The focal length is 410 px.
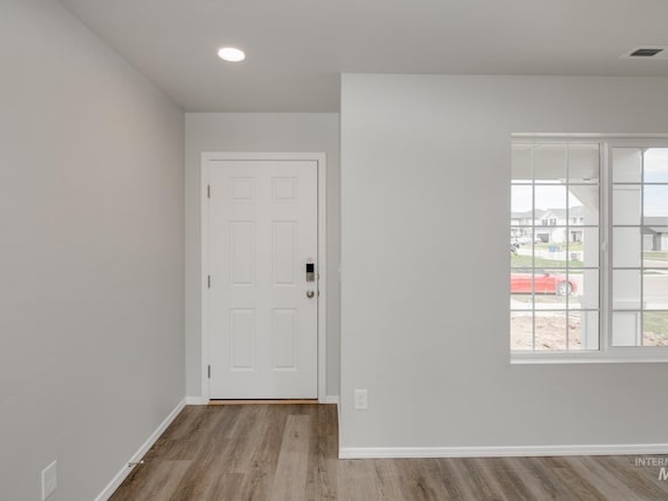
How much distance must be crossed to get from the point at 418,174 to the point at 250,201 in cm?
154

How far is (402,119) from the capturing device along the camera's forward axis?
8.50 feet

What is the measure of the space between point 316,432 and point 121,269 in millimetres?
1721

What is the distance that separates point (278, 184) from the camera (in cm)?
349

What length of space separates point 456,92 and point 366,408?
2109 millimetres

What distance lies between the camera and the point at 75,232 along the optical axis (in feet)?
6.45

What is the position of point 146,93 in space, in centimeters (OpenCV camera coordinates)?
(-123, -103, 270)

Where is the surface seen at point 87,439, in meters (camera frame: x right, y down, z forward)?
(-1.21, 0.93, 2.05)

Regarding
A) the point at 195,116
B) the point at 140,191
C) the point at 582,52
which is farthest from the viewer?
the point at 195,116

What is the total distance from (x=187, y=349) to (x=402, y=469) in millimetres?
2018

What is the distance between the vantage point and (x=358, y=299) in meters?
2.61

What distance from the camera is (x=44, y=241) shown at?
1748 mm

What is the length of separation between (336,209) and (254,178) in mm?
745

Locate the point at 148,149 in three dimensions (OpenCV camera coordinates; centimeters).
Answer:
(-124, -67, 277)

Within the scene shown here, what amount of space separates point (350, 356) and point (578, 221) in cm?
178

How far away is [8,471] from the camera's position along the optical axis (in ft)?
5.11

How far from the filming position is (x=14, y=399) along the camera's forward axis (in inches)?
62.5

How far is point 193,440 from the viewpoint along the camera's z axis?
9.33ft

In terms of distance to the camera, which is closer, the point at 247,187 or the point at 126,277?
the point at 126,277

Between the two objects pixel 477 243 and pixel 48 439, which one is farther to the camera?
pixel 477 243

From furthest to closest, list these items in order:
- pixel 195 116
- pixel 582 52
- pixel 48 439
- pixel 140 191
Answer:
pixel 195 116 > pixel 140 191 > pixel 582 52 > pixel 48 439

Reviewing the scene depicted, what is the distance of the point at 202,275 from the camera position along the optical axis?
138 inches
